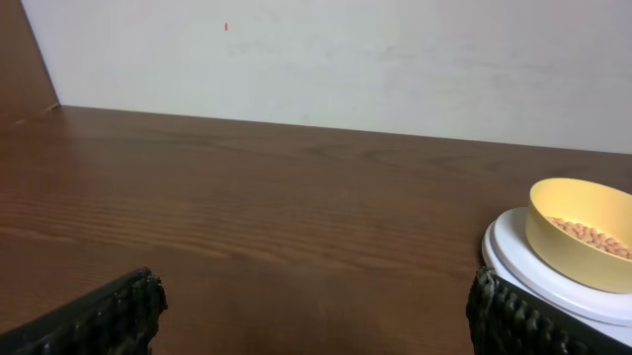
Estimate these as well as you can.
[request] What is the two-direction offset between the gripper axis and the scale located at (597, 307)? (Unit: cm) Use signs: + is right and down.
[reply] (22.1, 13.0)
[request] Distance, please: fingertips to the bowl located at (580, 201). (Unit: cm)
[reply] 35.1
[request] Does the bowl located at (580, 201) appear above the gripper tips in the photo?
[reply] yes
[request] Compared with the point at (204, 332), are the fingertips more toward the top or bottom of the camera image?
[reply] top
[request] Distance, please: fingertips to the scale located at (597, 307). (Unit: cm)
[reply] 28.0
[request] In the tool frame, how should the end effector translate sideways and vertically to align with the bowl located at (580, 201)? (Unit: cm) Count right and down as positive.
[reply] (26.6, 9.2)
